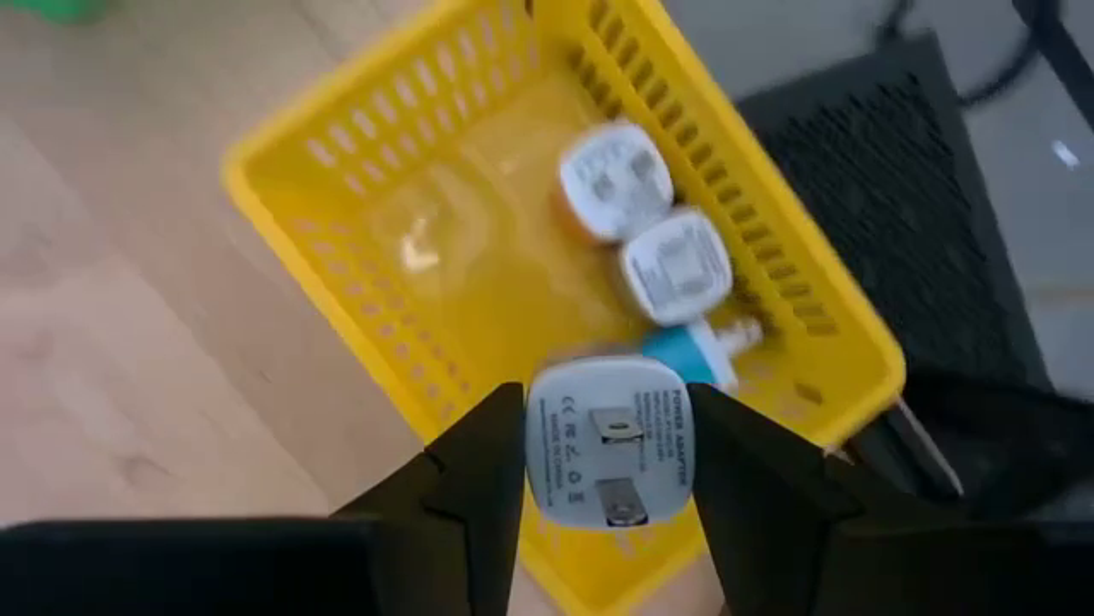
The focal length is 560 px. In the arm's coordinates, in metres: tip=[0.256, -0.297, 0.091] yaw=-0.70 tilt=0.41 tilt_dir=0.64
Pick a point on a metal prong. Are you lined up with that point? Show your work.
Metal prong: at (624, 503)
Spot straight below the gripper: (603, 405)
Error right in the picture ≈ 0.002 m
Error up in the picture ≈ -0.014 m
Picture right, in the arm's axes = (cos(yaw), sin(yaw)) = (cos(-0.70), sin(-0.70)) = (0.765, -0.644)
Picture up, in the arm's axes = (-sin(yaw), cos(yaw)) = (0.644, 0.765)
Move = error right × picture right + error up × picture up = 0.002 × (0.765, -0.644) + (-0.014) × (0.644, 0.765) = (-0.007, -0.012) m
New position = tip + move = (0.256, -0.297) + (-0.007, -0.012) = (0.249, -0.309) m
Distance to move = √((-0.007)² + (-0.012)²) = 0.014 m
Lined up (within 0.02 m)? 0.014 < 0.02, so yes
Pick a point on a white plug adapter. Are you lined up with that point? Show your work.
White plug adapter: at (609, 449)
Spot straight below the gripper: (603, 405)
Error right in the picture ≈ -0.001 m
Error up in the picture ≈ -0.005 m
Picture right, in the arm's axes = (cos(yaw), sin(yaw)) = (cos(-0.70), sin(-0.70)) = (0.765, -0.644)
Picture up, in the arm's axes = (-sin(yaw), cos(yaw)) = (0.644, 0.765)
Move = error right × picture right + error up × picture up = -0.001 × (0.765, -0.644) + (-0.005) × (0.644, 0.765) = (-0.004, -0.003) m
New position = tip + move = (0.256, -0.297) + (-0.004, -0.003) = (0.252, -0.300) m
Distance to move = √((-0.004)² + (-0.003)²) = 0.005 m
Lined up (within 0.02 m)? 0.005 < 0.02, so yes
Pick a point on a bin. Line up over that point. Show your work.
Bin: at (428, 223)
Spot straight below the gripper: (603, 405)
Error right in the picture ≈ -0.044 m
Error up in the picture ≈ 0.053 m
Picture right, in the arm's axes = (cos(yaw), sin(yaw)) = (cos(-0.70), sin(-0.70)) = (0.765, -0.644)
Picture up, in the arm's axes = (-sin(yaw), cos(yaw)) = (0.644, 0.765)
Move = error right × picture right + error up × picture up = -0.044 × (0.765, -0.644) + 0.053 × (0.644, 0.765) = (0.000, 0.069) m
New position = tip + move = (0.256, -0.297) + (0.000, 0.069) = (0.256, -0.228) m
Distance to move = √(0.000² + 0.069²) = 0.069 m
Lined up before the move (within 0.02 m)? 0.069 ≥ 0.02, so no
